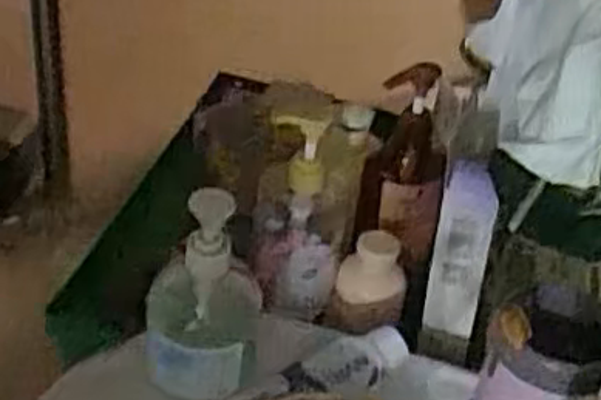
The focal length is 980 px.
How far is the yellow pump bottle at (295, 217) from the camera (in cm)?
82.0
